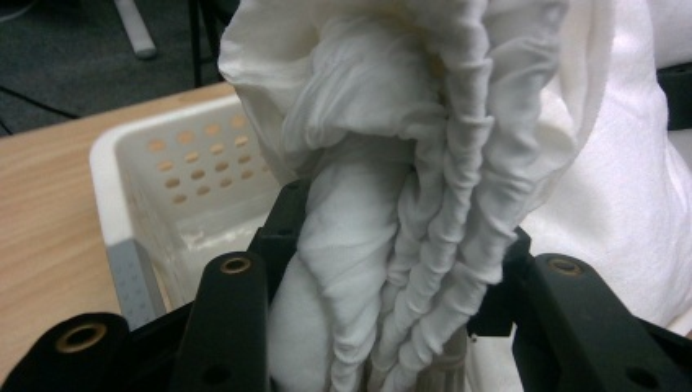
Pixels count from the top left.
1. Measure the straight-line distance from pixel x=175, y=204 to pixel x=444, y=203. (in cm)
20.5 cm.
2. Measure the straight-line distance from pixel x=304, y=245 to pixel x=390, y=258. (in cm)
1.7 cm.
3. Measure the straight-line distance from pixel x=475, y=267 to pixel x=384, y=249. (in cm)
1.7 cm.
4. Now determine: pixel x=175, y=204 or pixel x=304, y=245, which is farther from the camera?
Pixel x=175, y=204.
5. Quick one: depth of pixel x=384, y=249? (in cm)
7.0 cm.
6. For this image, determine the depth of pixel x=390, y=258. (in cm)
7.1 cm.
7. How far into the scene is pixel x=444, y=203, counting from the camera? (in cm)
6.2 cm.
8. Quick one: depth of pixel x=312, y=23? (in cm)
7.6 cm.
